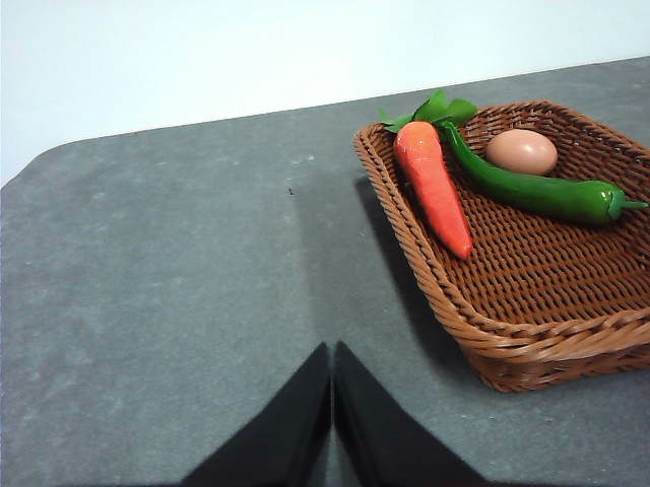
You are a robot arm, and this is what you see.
the surface at [486, 440] distance from viewpoint:
22.7 cm
lens-to-tan egg near [520, 151] distance:
39.4 cm
green pepper position in the image:
[528, 189]
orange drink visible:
no
the basket near [528, 336] distance from the surface at [232, 359]:
17.6 cm
the surface at [387, 349] z-depth:
28.1 cm
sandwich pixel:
sandwich not found
